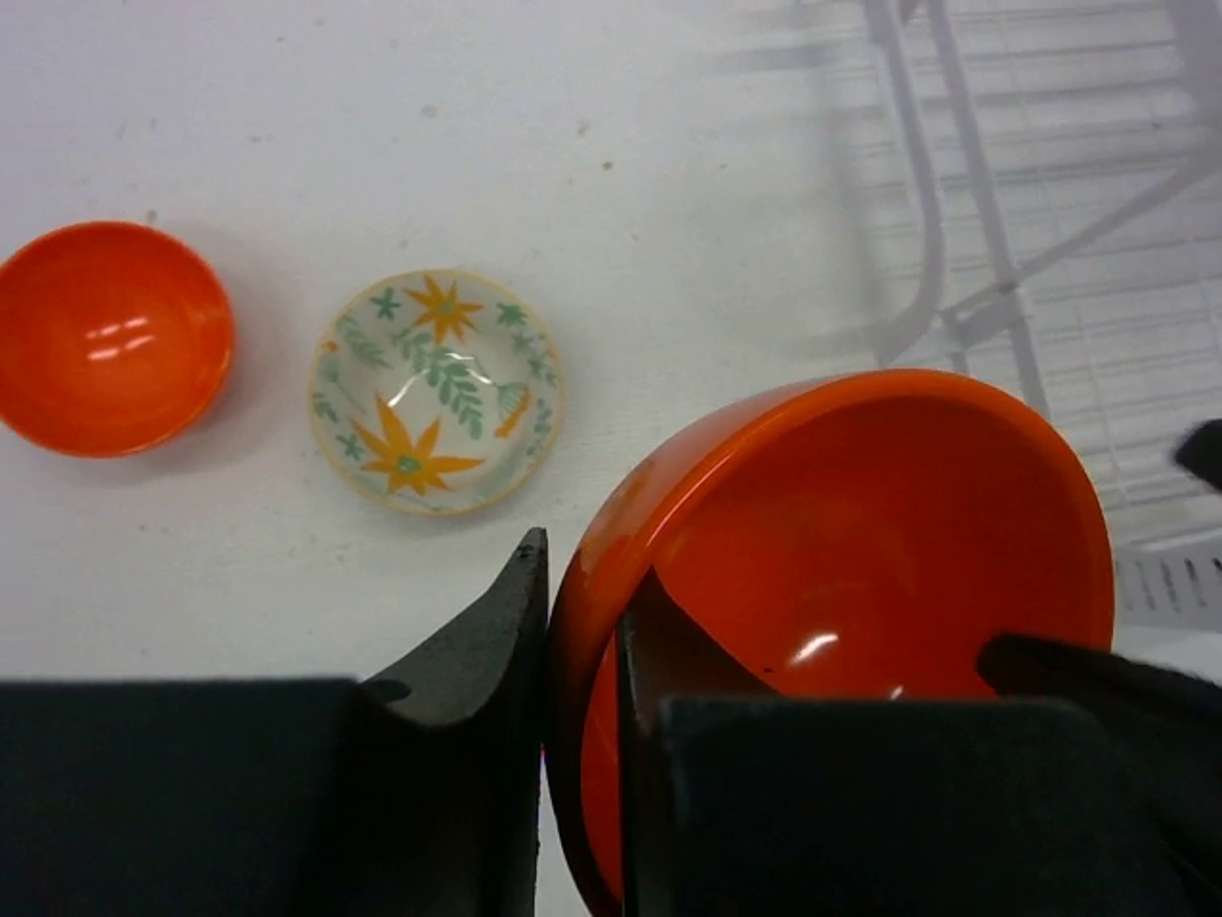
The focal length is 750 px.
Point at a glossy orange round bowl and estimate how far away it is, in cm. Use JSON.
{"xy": [117, 319], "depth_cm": 36.6}
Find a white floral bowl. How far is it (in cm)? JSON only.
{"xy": [434, 381], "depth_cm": 40.5}
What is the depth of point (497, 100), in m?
0.440
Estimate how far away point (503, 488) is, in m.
0.369
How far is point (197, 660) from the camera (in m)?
0.379
